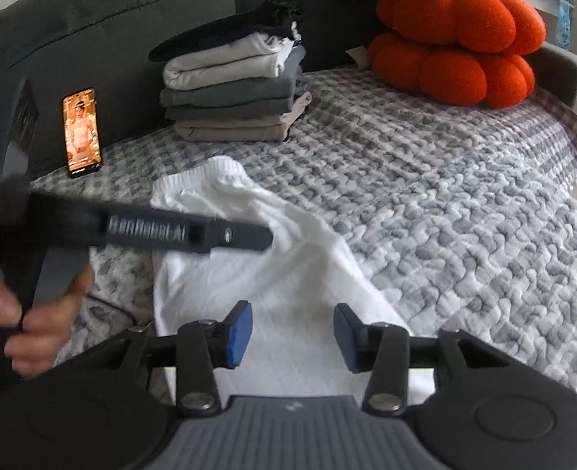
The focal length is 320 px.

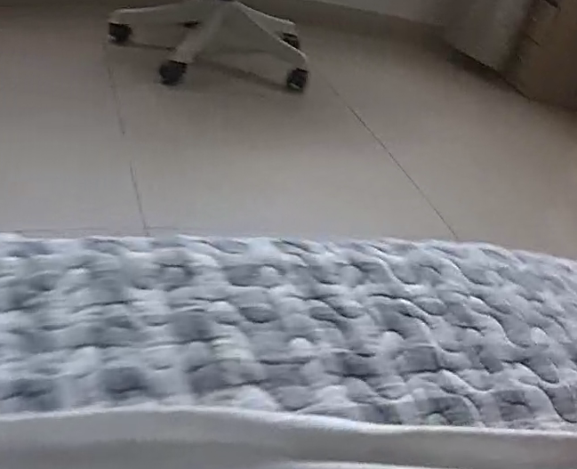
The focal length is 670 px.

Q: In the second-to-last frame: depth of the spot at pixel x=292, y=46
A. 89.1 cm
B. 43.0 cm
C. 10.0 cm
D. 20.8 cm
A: B.
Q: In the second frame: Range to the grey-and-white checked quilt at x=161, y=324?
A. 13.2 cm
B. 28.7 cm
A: B.
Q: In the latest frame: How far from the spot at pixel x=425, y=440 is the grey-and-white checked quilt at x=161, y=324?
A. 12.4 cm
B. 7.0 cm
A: A.
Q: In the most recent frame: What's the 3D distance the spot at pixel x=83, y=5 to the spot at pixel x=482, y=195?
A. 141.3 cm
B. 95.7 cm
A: A.
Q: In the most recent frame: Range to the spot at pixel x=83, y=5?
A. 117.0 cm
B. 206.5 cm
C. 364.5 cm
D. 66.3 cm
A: B.
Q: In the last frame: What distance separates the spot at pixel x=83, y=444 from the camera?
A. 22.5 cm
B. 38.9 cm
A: A.
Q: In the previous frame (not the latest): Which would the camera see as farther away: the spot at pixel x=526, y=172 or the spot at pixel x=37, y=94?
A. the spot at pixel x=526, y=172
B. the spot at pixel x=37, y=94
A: B.
